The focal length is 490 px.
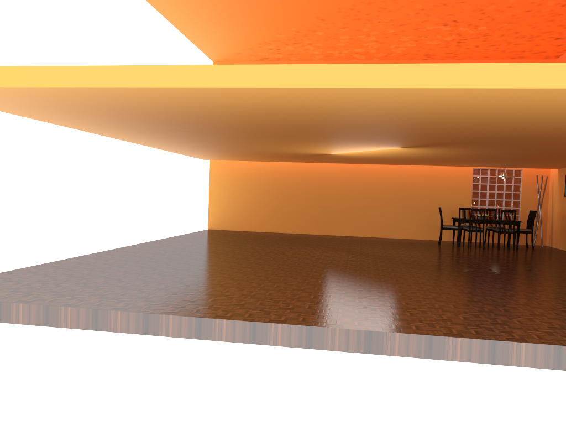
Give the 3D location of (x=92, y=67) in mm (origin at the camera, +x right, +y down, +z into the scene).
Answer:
(-1467, -1114, 3765)

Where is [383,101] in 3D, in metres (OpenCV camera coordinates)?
(0.80, -0.88, 3.90)

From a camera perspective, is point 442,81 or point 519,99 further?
point 519,99

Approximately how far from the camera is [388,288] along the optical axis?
5.15 m

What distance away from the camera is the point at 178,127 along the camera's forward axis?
5912 mm

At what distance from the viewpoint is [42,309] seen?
3.89 m

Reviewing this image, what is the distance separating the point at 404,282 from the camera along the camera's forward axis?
18.2 ft

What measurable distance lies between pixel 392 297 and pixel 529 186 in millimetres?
8059

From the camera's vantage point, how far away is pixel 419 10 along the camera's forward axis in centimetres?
843

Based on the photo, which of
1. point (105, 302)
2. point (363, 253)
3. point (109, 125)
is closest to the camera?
point (105, 302)

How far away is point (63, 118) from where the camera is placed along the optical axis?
5.50 m

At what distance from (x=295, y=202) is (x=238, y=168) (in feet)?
5.48

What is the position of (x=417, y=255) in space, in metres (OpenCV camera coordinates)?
(2.26, 0.73, 8.22)

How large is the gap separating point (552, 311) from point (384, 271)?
7.35ft

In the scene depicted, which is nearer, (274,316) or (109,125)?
(274,316)

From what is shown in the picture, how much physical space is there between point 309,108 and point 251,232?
7858 mm

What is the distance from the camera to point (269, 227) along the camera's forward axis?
39.8ft

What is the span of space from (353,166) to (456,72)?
8445 millimetres

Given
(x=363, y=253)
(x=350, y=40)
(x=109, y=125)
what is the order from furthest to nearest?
1. (x=350, y=40)
2. (x=363, y=253)
3. (x=109, y=125)

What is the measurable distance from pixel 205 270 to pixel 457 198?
753cm

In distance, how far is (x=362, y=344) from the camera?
11.5 feet

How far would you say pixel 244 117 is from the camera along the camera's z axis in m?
4.99
